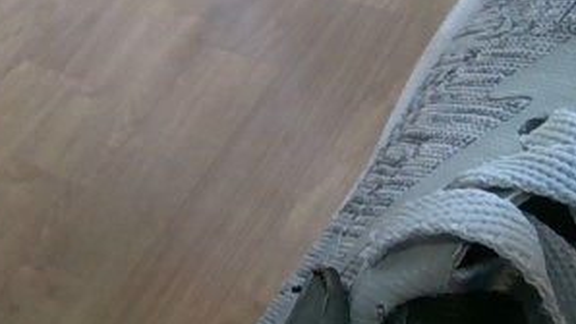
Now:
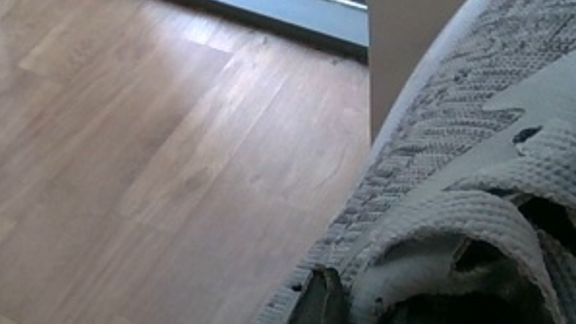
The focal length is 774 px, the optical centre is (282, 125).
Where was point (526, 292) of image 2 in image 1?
on the gripper
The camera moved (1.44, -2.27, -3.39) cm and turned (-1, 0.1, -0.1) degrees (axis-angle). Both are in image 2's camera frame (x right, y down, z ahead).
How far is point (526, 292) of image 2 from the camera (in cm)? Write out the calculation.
Same point in image 1: it moves with the camera, so can't triangulate
Estimated depth ≈ 8.1 cm
